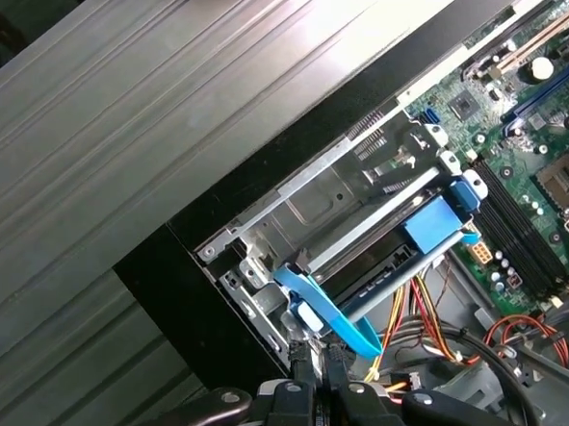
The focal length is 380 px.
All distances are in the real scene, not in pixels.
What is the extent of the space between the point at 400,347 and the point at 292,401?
10.95 inches

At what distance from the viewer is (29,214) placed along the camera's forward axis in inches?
14.08

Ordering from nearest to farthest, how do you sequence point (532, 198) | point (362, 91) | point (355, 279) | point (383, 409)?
1. point (383, 409)
2. point (362, 91)
3. point (355, 279)
4. point (532, 198)

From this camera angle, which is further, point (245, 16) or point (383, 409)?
point (245, 16)

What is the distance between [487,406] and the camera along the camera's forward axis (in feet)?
1.00

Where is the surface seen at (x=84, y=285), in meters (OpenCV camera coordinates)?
(-0.190, 0.068, 0.358)

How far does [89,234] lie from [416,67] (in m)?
0.32

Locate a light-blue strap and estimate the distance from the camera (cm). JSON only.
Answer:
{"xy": [330, 311], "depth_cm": 18.4}

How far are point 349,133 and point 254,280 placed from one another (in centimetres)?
9.0

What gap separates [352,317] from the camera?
0.21 metres

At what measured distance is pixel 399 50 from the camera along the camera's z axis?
0.19 metres

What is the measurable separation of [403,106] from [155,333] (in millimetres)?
298

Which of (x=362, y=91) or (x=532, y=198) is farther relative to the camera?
(x=532, y=198)

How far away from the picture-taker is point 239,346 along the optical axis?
185 millimetres

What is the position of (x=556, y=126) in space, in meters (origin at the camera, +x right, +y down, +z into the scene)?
(0.249, -0.079, 0.344)

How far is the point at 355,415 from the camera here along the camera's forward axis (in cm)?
9.6

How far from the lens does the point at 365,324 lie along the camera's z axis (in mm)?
238

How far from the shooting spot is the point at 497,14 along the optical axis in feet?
0.62
